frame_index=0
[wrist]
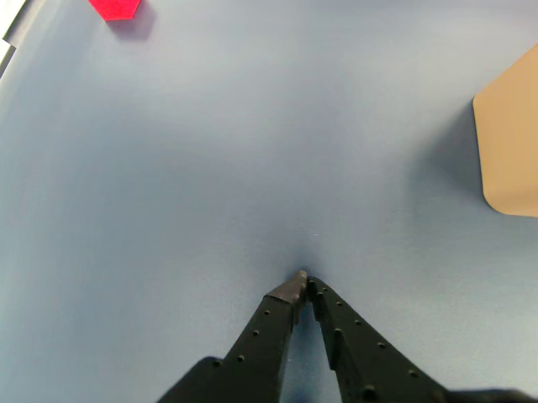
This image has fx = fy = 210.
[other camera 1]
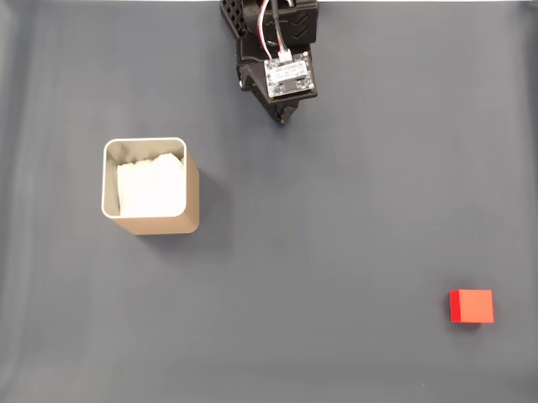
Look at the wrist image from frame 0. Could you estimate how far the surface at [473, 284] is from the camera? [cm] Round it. 12 cm
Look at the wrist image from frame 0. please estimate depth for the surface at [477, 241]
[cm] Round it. 12 cm
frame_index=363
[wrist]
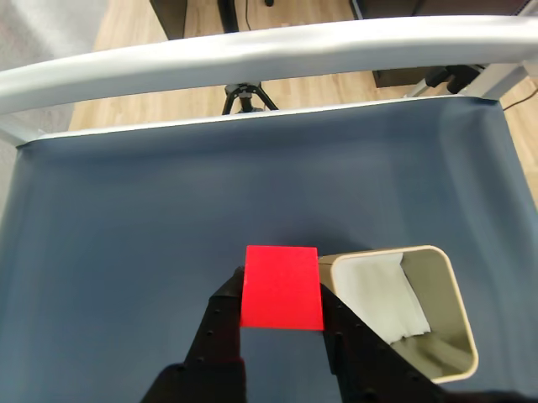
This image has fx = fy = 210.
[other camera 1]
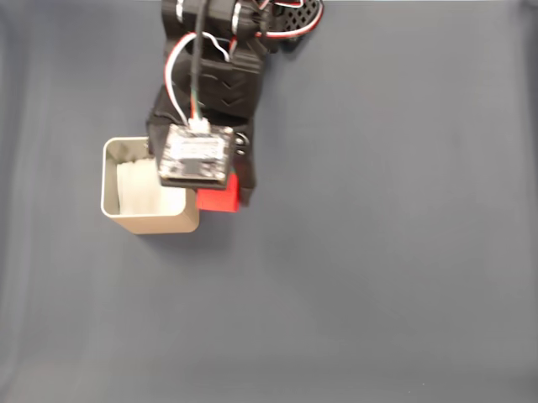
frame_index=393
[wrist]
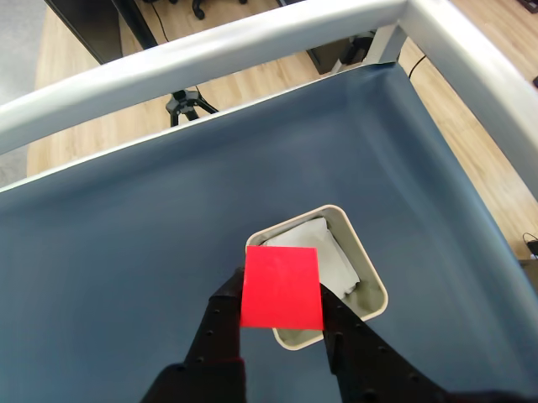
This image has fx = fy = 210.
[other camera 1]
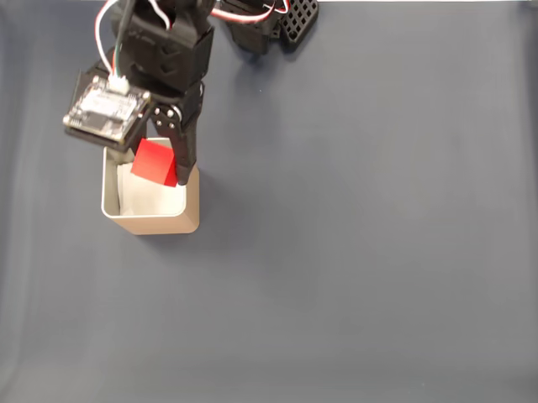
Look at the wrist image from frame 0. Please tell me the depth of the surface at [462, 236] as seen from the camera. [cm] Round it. 13 cm
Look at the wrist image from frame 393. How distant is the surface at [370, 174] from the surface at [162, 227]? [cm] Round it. 25 cm
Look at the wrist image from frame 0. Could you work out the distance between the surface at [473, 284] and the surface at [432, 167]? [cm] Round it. 7 cm
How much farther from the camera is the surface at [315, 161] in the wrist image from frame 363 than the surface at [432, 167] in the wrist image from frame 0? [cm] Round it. 10 cm
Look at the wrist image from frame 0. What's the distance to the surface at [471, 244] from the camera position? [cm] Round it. 12 cm
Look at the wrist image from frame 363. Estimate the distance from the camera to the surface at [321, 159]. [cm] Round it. 24 cm
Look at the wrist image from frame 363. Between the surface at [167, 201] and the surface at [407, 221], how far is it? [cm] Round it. 26 cm
